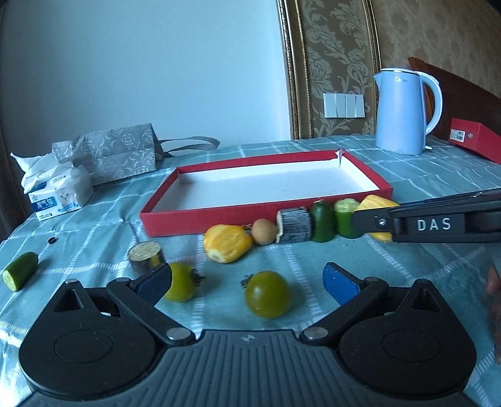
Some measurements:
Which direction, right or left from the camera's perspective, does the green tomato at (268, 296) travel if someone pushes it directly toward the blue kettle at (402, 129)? right
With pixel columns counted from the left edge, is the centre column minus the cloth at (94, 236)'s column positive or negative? positive
